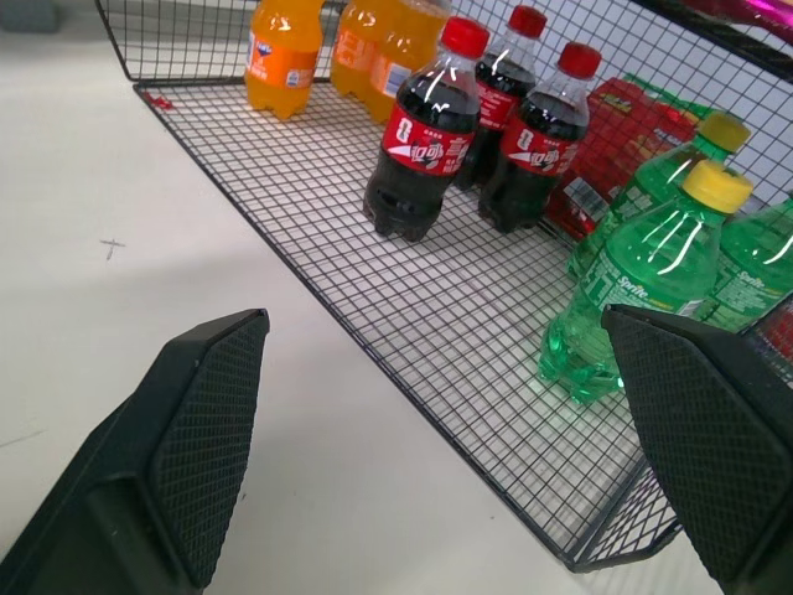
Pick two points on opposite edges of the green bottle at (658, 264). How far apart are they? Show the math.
Physical span ≈ 15.7 cm
Endpoints: (565, 387), (730, 172)
Span in the image = sqrt((730 - 565)^2 + (387 - 172)^2) = 271 px
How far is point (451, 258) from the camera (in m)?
0.41
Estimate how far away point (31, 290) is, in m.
0.25
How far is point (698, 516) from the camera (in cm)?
7.2
